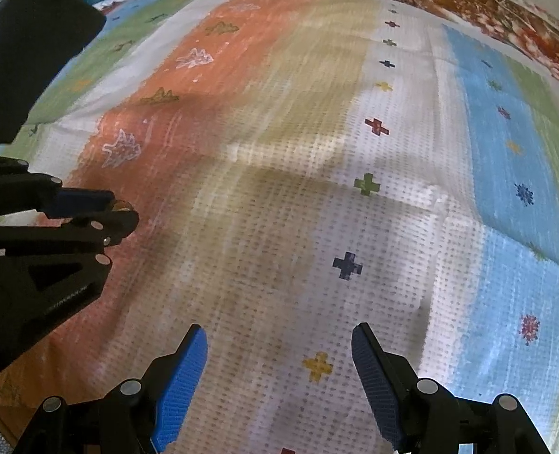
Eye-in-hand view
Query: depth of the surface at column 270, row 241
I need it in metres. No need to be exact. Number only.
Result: 0.17
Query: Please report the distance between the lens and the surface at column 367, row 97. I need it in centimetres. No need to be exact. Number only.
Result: 22
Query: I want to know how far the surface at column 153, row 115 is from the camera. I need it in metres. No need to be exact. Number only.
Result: 0.22
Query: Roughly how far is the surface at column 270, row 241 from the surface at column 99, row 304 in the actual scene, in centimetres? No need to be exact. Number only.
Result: 12
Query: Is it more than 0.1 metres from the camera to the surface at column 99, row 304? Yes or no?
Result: yes
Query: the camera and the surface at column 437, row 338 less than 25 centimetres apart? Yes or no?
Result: yes
